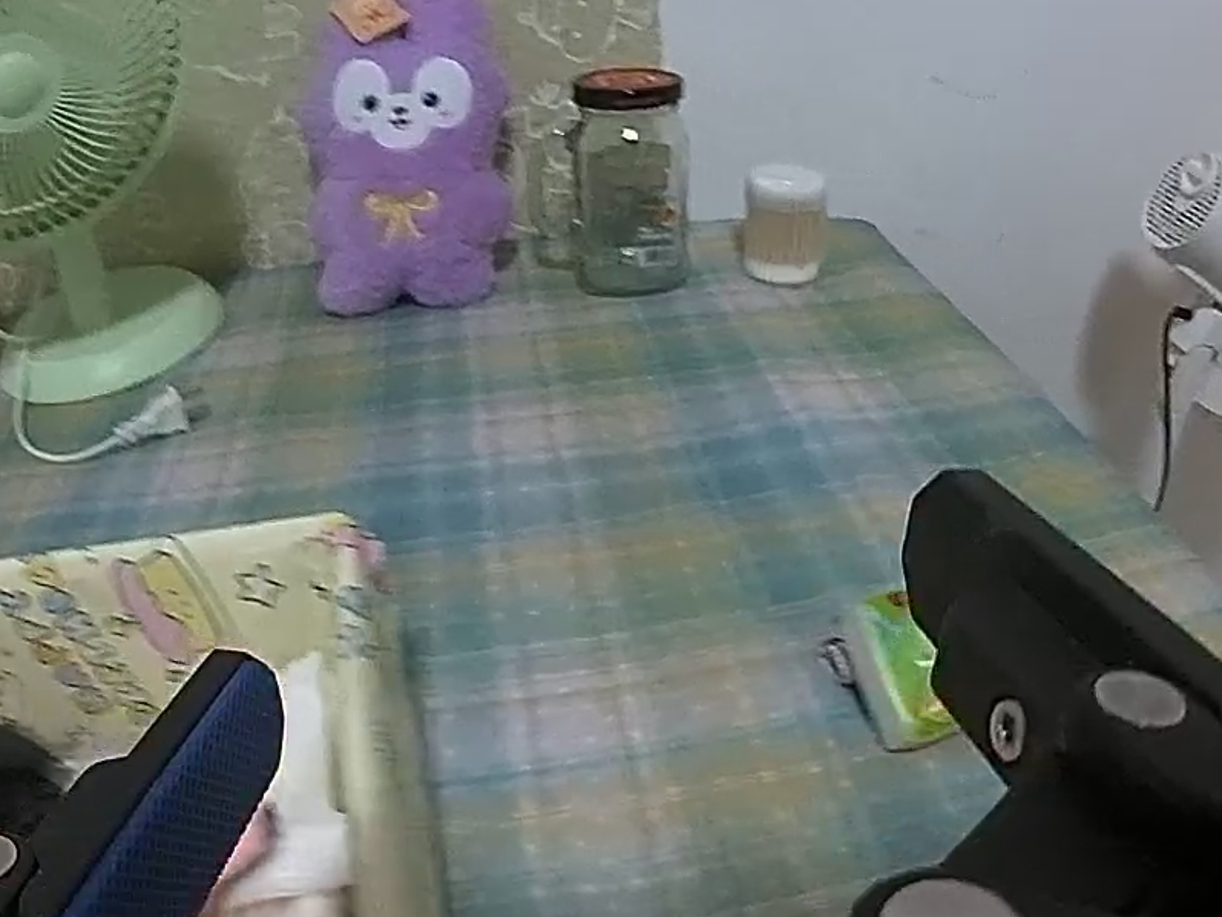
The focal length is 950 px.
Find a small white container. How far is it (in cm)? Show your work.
Location: (784, 227)
Edges: (780, 286), (789, 164)
Apparent span = √((789 - 780)² + (286 - 164)²) = 122 px
True span ≈ 8.4 cm
Distance = focal length · true span / apparent span = 950 · 8.4 / 122 = 65.4 cm
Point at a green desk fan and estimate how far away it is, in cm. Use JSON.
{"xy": [22, 132], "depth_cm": 39.9}
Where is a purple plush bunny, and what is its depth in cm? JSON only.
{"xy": [405, 155], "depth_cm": 57.0}
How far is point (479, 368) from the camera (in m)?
0.545
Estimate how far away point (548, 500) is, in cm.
43.7
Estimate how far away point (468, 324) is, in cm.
59.3
